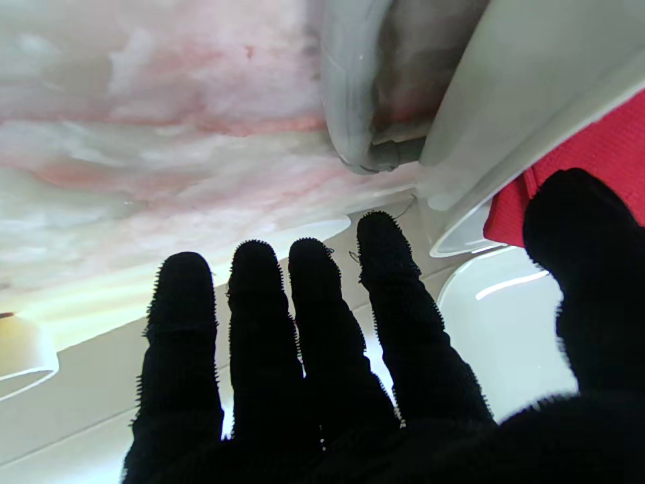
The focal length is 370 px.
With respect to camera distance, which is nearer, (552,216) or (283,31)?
(552,216)

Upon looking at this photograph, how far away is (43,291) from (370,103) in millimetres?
286

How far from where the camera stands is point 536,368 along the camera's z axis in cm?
27.4

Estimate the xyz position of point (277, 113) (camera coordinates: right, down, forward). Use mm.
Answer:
(-18, -54, 154)

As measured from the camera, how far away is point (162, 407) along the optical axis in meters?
0.091

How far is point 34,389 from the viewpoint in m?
0.277

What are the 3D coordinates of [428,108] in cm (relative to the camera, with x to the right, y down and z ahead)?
(5.2, -6.5, 17.6)

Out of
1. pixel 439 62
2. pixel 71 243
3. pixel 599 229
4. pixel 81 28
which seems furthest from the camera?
pixel 71 243

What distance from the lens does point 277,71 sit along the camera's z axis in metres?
0.132

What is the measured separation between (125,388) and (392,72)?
0.278m

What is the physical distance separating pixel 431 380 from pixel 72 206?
0.183 m

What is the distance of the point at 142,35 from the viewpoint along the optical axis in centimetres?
10.6

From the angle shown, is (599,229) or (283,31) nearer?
(599,229)

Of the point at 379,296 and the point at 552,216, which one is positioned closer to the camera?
the point at 552,216

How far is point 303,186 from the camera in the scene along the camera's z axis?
9.02 inches

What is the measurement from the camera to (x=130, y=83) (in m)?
0.121

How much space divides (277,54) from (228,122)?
0.039m

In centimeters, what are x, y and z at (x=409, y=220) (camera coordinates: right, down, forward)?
(7.7, -1.9, 31.8)

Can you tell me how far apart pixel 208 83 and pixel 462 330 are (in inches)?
9.76

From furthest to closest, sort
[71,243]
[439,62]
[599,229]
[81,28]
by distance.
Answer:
[71,243] → [439,62] → [81,28] → [599,229]

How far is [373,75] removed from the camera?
14.2 centimetres

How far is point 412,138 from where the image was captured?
0.656ft

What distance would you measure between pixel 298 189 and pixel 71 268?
0.553 ft
